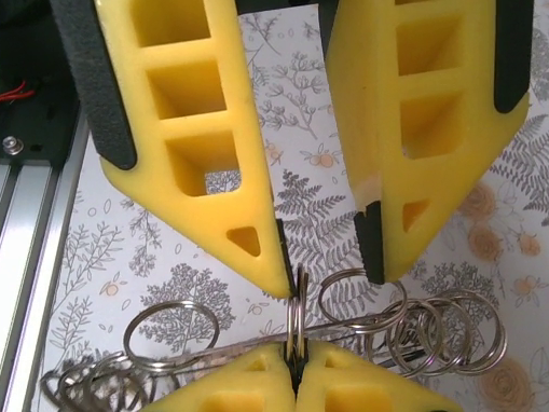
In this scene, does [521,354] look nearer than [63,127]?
Yes

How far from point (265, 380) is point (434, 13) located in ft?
0.22

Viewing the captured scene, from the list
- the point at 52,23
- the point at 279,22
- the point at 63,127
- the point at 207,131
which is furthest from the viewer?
the point at 279,22

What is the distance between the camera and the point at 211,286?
0.977 ft

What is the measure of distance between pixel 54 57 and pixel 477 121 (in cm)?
34.9

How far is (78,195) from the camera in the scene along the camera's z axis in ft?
1.05

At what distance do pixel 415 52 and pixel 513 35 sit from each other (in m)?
0.01

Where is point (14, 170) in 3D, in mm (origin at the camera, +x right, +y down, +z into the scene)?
(-197, -27, 324)

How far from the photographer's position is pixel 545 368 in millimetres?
293

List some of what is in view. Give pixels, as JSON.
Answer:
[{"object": "keyring", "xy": [296, 307]}]

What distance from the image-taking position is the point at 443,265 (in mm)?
322

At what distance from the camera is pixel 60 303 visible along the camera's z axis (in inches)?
11.14

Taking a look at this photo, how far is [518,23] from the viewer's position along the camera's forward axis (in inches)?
2.53

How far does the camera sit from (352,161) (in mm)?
95

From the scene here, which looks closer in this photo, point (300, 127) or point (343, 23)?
point (343, 23)

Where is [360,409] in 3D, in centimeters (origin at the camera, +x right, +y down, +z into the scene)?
(1.5, 3.5, 7.2)

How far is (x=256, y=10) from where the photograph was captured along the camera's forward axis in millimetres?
117

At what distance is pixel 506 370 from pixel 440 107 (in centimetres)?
28.9
